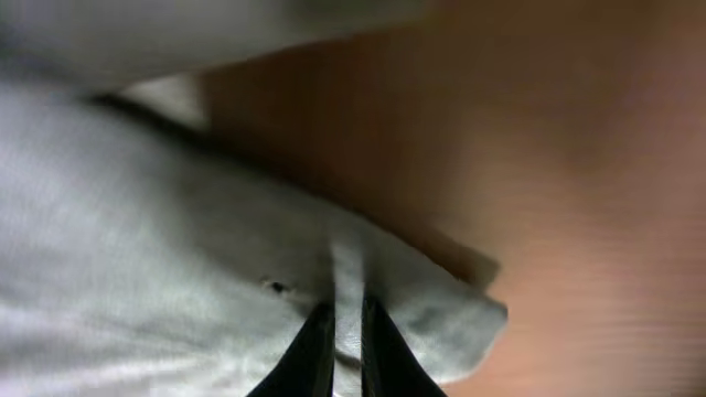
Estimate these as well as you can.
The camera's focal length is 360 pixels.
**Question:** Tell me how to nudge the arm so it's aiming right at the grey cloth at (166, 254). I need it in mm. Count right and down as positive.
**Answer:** (-45, -22)

